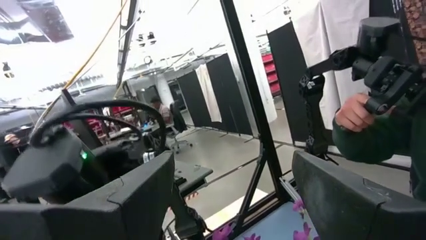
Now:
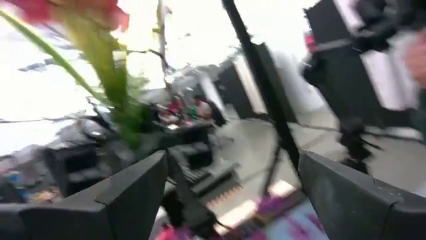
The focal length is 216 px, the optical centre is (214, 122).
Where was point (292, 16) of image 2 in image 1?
[253, 34]
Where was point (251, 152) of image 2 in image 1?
[207, 158]
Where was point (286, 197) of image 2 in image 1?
[263, 202]
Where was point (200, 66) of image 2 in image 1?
[158, 68]
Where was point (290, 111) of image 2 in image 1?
[247, 122]
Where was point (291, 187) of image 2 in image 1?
[266, 194]
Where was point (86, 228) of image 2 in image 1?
on the gripper
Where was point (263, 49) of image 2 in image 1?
[226, 60]
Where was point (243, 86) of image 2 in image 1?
[202, 93]
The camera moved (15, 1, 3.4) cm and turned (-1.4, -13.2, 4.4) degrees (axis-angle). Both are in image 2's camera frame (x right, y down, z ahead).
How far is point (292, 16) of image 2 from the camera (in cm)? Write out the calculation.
Match in image 1: (253, 34)
Lens distortion: small
With the camera's turn undone = (253, 34) rotated by (1.4, 13.2, -4.4) degrees = (300, 16)
Shift in x = 300 - 292 = 8 px, too small to triangulate
Depth: about 379.1 cm
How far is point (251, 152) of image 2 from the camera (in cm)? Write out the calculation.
Match in image 1: (207, 158)
Lens distortion: small
With the camera's turn undone = (207, 158) rotated by (1.4, 13.2, -4.4) degrees = (260, 152)
Shift in x = 260 - 251 = 9 px, too small to triangulate
Depth: about 371.2 cm
